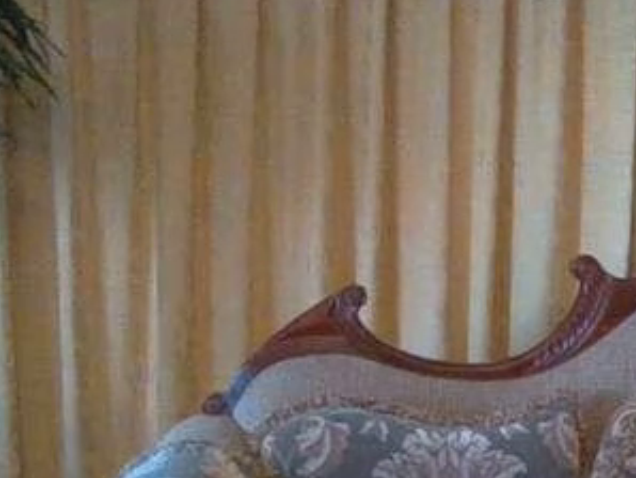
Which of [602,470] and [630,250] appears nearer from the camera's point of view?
[602,470]

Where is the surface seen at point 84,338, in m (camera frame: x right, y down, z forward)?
(-0.667, 0.294, 2.575)

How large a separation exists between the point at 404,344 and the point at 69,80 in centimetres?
121.0

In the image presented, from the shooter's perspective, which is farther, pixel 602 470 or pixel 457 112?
pixel 457 112

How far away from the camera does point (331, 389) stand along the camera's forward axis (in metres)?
1.896

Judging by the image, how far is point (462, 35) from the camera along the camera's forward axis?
246.5cm

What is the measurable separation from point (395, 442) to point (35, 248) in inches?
52.89

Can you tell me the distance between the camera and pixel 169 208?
255.2 centimetres

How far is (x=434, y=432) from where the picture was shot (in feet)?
5.698

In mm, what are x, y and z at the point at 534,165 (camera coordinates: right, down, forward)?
(644, -221, 2460)

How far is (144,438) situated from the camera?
2.588m

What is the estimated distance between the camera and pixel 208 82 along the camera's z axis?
2.527 m

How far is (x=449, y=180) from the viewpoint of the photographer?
2.480 metres

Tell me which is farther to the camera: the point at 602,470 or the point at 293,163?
the point at 293,163

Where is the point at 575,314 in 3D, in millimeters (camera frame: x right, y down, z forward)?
(620, 182, 1962)

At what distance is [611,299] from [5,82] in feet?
5.804

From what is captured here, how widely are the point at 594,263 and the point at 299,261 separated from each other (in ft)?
2.997

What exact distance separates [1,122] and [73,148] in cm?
20.6

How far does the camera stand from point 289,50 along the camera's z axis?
2.505 metres

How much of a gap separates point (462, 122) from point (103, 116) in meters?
1.023

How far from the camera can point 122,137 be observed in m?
2.553
